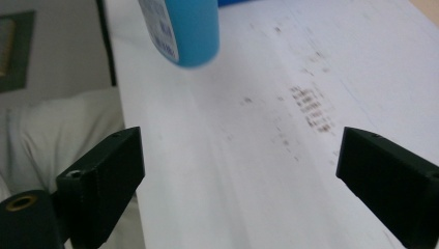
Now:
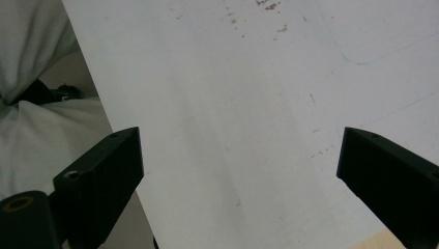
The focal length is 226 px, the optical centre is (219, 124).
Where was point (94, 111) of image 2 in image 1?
[130, 217]
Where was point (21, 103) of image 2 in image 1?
hidden
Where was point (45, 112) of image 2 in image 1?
hidden
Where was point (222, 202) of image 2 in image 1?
out of view
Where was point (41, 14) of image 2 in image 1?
[103, 120]
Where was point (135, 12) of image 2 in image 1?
[187, 132]
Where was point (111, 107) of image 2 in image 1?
[150, 233]
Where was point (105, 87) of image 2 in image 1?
[148, 209]
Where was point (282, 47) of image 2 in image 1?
hidden
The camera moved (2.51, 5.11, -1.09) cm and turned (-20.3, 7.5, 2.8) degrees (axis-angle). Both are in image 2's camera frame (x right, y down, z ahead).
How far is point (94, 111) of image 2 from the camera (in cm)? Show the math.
In image 1: (130, 217)
Lens distortion: small
With the camera's turn undone = (130, 217) rotated by (20.3, -7.5, -2.8) degrees = (105, 140)
Disparity in y = 140 - 111 = 29 px
Pixels from centre = 140 - 124 = 16 px
Depth = (focal length * move down - pixels from centre * move ahead) / disparity = (226 * 5.11 - 16 * (-1.09)) / 29 = (1154.86 - (-17.44)) / 29 = 1172.3 / 29 = 40.4 cm
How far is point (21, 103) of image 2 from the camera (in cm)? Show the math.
In image 1: hidden, so can't triangulate
Estimated depth ~ 39.7 cm
